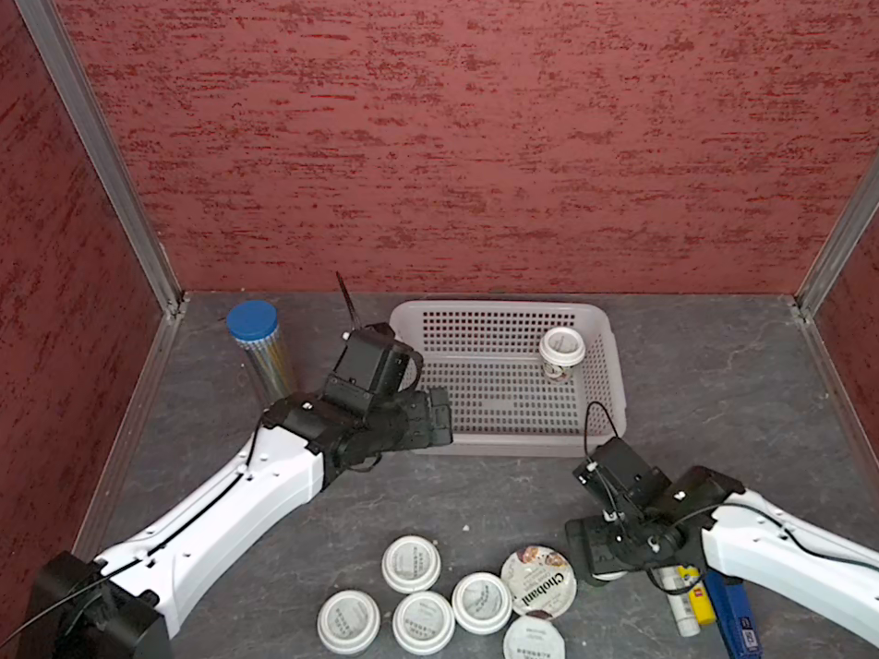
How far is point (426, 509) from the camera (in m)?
0.966
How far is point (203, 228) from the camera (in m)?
1.157
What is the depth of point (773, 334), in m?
1.199
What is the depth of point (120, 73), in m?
0.942
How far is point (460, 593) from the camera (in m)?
0.809
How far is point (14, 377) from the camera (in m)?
0.837
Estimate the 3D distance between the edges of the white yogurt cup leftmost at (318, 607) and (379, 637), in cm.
8.1
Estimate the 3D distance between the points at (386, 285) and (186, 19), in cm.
54.2
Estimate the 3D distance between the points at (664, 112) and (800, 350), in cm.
49.1
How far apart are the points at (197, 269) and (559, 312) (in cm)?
66.5
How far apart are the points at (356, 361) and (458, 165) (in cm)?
52.1
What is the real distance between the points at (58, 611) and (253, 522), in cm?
13.6
